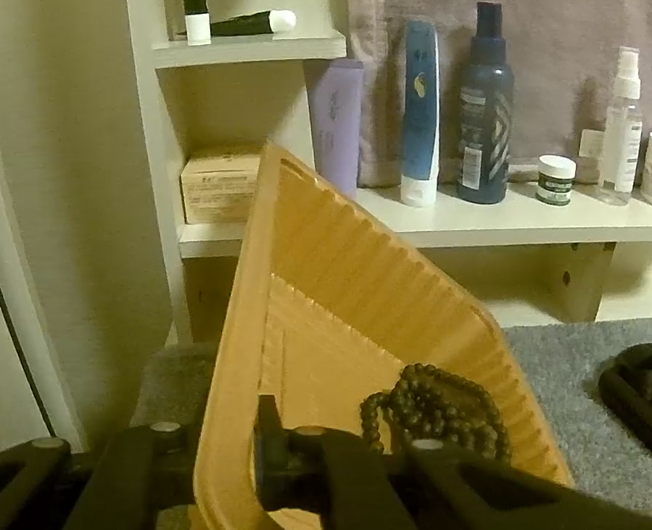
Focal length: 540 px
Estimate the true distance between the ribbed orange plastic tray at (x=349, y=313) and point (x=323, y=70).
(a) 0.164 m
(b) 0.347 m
a
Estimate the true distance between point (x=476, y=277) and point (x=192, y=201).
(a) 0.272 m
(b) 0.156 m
a
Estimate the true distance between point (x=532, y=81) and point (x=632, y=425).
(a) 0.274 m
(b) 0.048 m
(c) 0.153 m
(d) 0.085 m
a
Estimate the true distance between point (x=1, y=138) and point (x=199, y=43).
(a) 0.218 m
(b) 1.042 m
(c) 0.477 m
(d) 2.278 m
a
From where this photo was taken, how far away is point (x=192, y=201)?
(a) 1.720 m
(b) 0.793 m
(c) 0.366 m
c
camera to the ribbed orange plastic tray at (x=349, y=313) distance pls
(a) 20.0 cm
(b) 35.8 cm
b
